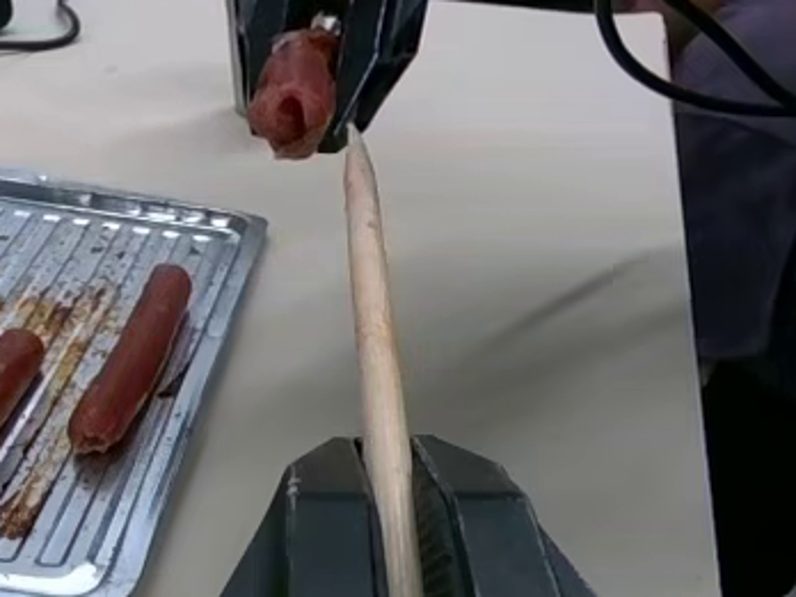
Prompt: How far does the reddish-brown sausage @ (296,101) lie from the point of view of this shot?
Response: 0.158 meters.

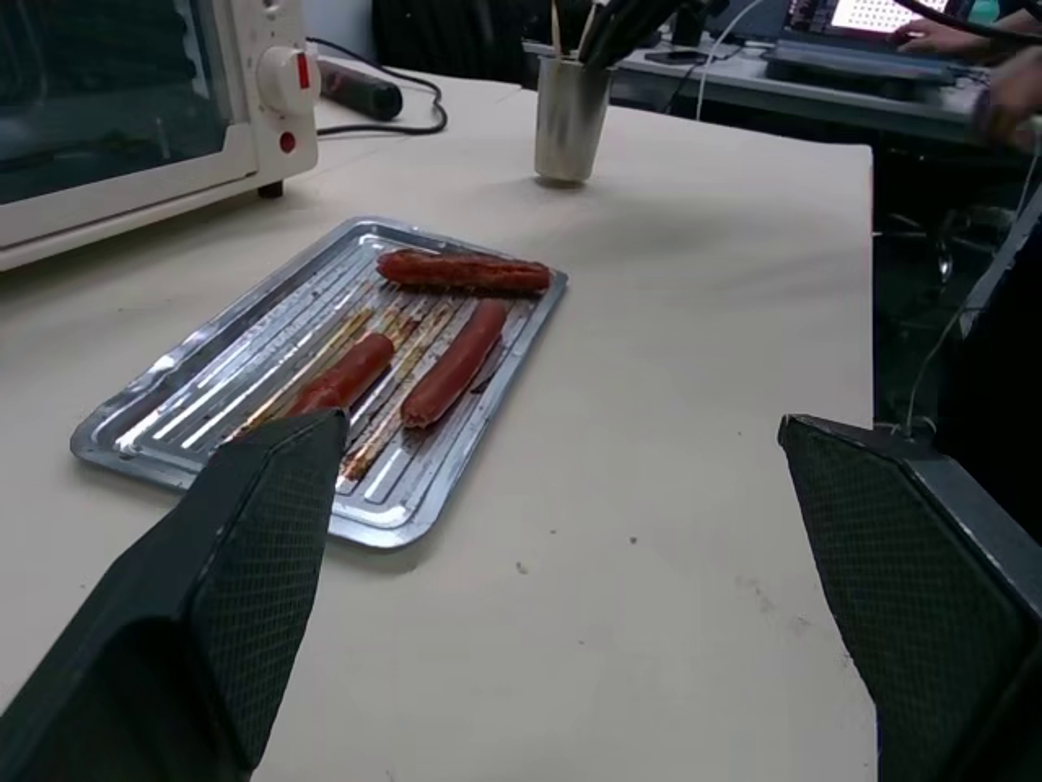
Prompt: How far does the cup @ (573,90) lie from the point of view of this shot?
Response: 0.467 meters.

